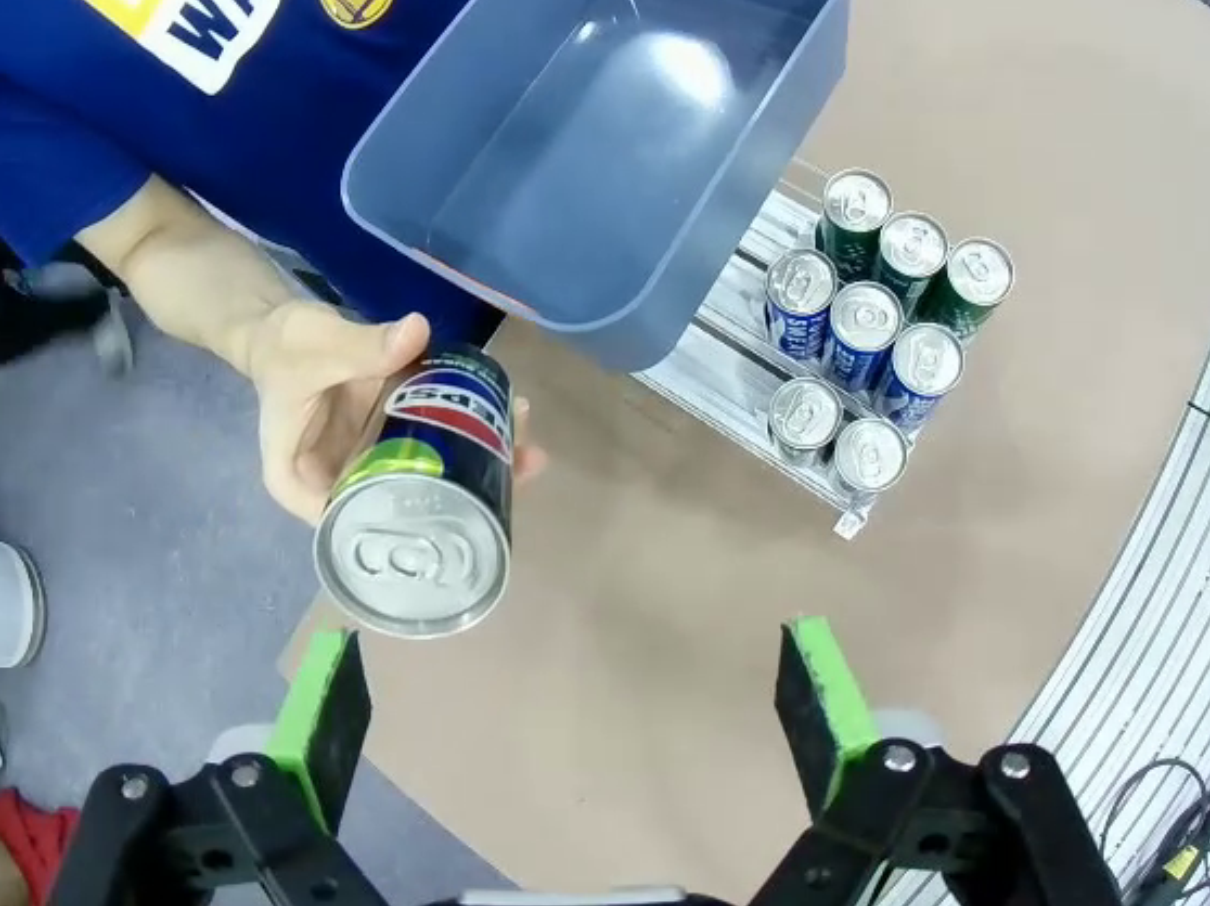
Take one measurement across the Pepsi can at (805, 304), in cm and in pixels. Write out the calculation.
Actual size: about 4.5 cm
Opposite edges: (766, 304), (829, 304)
Size in the image = 829 - 766 = 63 px
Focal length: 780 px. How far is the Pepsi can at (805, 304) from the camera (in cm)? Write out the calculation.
Distance = focal length * actual size / size in the image = 780 * 4.5 / 63 = 55.7 cm
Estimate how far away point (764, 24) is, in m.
0.457
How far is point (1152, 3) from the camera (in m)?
0.625
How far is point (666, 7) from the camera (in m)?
0.488
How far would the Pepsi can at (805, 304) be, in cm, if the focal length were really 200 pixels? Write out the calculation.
Distance = focal length * actual size / size in the image = 200 * 4.5 / 63 = 14.3 cm
